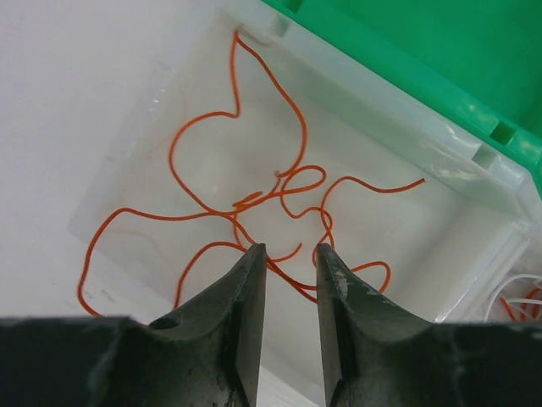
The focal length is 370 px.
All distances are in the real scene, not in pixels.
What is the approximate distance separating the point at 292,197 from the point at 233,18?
0.106 m

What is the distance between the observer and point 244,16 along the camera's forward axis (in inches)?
5.48

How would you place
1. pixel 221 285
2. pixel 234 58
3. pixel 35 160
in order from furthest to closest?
1. pixel 35 160
2. pixel 234 58
3. pixel 221 285

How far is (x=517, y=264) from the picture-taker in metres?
0.198

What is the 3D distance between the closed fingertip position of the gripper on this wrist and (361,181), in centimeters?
8.2

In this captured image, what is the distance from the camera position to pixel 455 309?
163 mm

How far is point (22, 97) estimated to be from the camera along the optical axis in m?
0.246

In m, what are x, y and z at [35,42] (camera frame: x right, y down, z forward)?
(-0.149, -0.102, 0.241)

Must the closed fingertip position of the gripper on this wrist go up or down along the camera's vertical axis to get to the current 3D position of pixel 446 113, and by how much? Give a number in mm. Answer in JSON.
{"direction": "up", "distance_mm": 52}

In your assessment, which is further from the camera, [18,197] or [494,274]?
[18,197]

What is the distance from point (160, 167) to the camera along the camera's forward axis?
0.232 m

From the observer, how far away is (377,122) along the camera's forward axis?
0.163 m

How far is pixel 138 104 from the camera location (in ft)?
0.759

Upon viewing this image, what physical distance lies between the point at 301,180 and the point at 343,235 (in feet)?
0.135

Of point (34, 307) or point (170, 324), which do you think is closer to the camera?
point (170, 324)

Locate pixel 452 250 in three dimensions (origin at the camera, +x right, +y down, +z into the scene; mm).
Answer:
(98, 25, 191)

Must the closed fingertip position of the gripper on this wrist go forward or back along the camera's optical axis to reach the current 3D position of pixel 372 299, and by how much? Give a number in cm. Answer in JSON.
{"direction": "back", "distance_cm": 6.2}

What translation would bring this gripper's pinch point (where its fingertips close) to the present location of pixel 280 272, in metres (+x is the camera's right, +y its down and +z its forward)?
(-0.002, 0.022, 0.071)

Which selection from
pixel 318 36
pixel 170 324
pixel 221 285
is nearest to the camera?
pixel 170 324

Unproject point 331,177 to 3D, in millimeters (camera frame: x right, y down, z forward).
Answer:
(36, -15, 213)

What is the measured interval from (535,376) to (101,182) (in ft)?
0.818

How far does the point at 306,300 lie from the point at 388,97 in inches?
5.28

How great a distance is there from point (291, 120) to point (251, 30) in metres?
0.077

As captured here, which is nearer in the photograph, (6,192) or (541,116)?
(541,116)

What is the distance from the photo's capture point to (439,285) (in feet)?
0.594

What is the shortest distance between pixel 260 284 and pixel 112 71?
0.608 feet

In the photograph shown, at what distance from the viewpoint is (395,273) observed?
0.210 m
